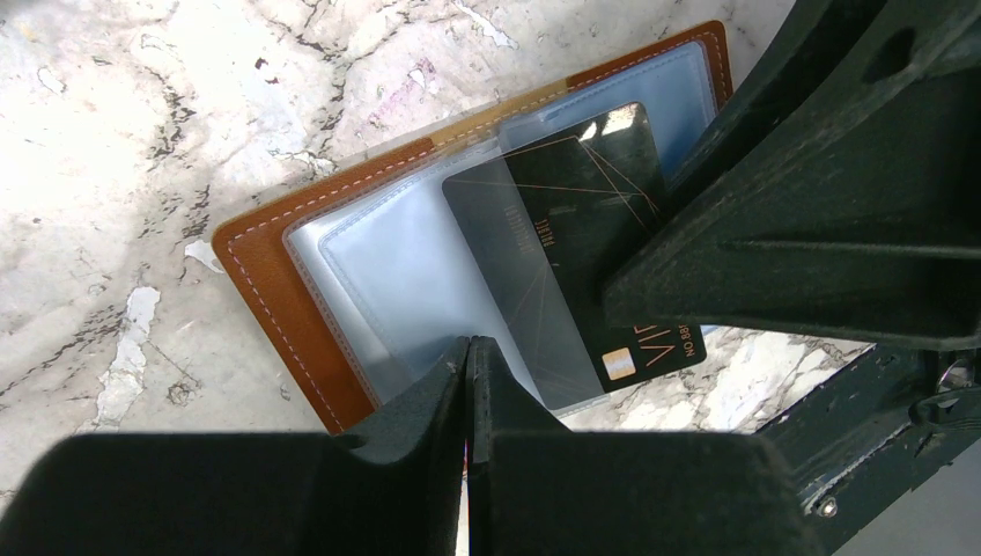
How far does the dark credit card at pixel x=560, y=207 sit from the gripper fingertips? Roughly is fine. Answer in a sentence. That's about 2 inches.
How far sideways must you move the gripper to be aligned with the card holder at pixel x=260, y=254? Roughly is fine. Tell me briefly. Around 2 inches left.
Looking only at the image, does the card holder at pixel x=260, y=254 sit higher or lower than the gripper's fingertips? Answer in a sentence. The card holder at pixel x=260, y=254 is higher in the image.
